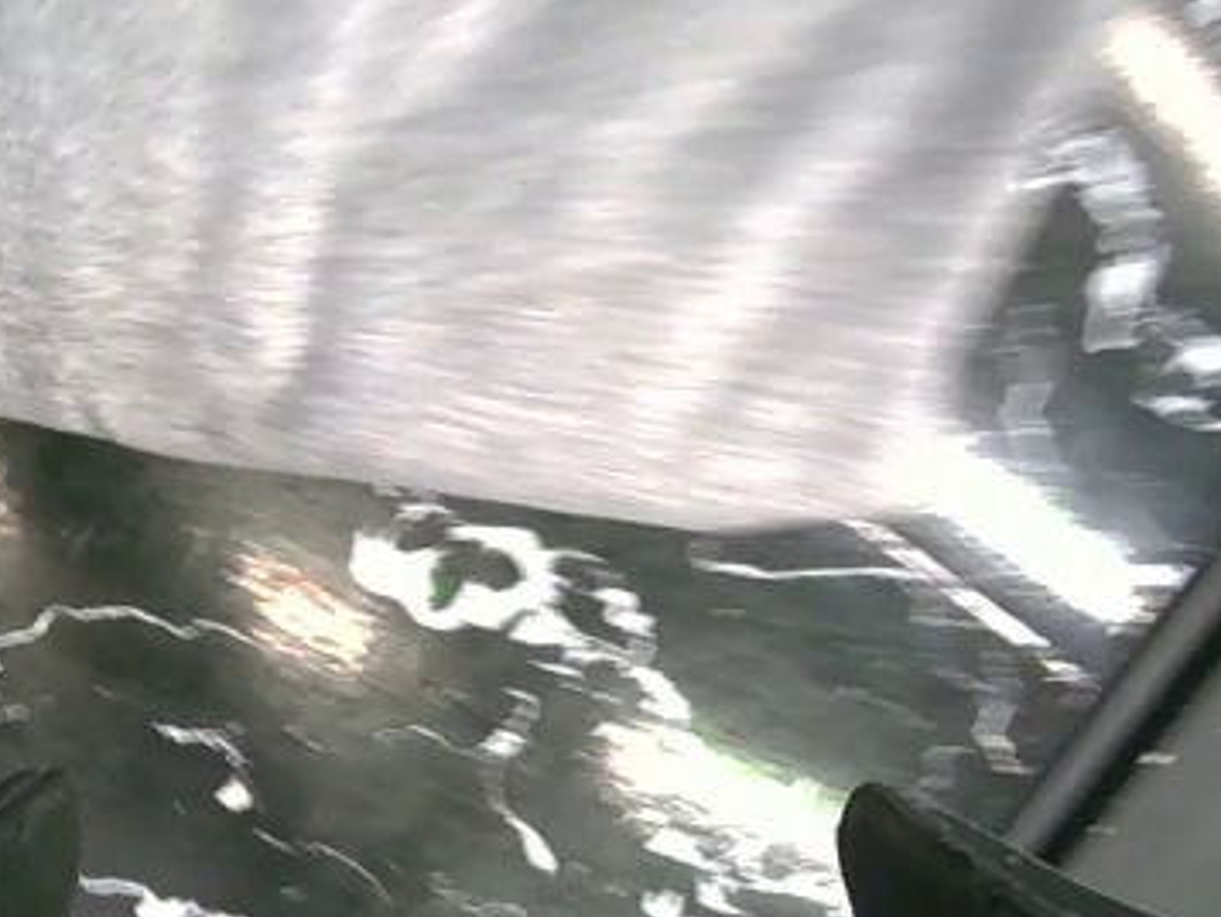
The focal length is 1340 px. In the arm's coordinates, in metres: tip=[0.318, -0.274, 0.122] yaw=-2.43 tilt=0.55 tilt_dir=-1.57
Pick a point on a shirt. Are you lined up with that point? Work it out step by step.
Shirt: at (405, 145)
Spot straight below the gripper: (240, 494)
Offset right in the image ~ 0.023 m
Offset up in the image ~ 0.061 m
Image right, in the arm's axes = (cos(yaw), sin(yaw)) = (cos(-2.43), sin(-2.43)) = (-0.757, -0.653)
Image up, in the arm's axes = (-sin(yaw), cos(yaw)) = (0.653, -0.757)
Move = offset right * image right + offset up * image up = 0.023 * (-0.757, -0.653) + 0.061 * (0.653, -0.757) = (0.022, -0.061) m
Goal = tip + move = (0.318, -0.274) + (0.022, -0.061) = (0.340, -0.335) m
Length of the move = sqrt(0.022**2 + (-0.061)**2) = 0.065 m
Lined up (within 0.02 m)? 0.065 >= 0.02, so no
